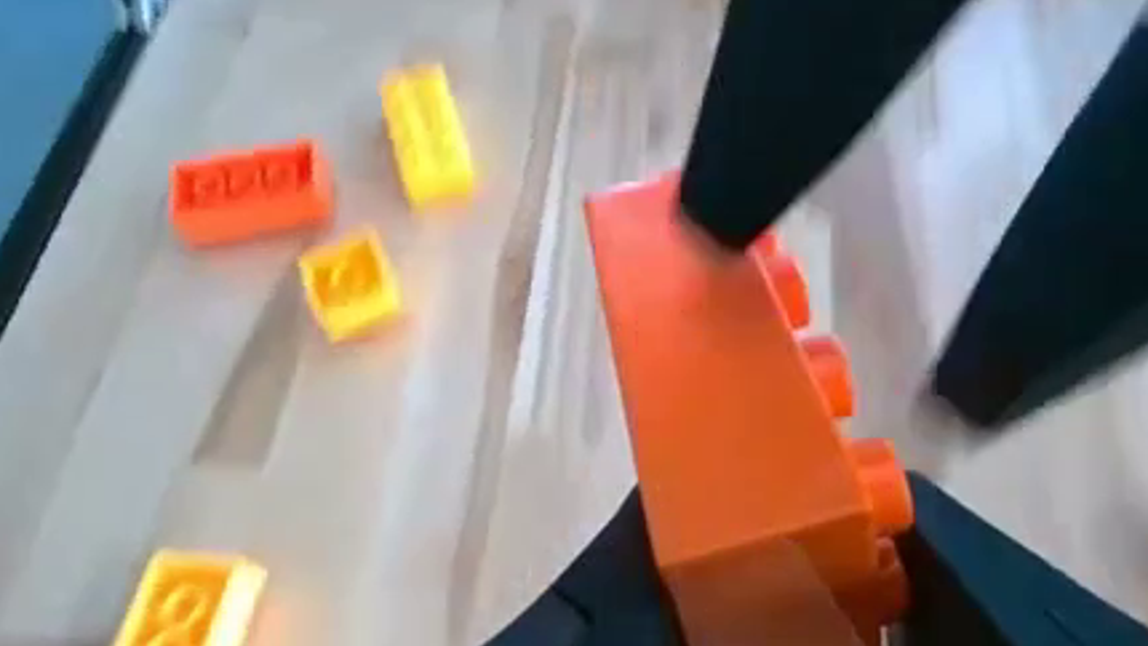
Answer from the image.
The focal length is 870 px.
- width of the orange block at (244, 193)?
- 3.7 cm.
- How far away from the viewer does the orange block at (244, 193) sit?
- 38.0 cm.
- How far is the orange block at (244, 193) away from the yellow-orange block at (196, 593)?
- 17.7 cm.
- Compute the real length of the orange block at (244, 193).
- 6.9 cm.
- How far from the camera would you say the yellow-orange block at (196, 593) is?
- 29.9 cm.
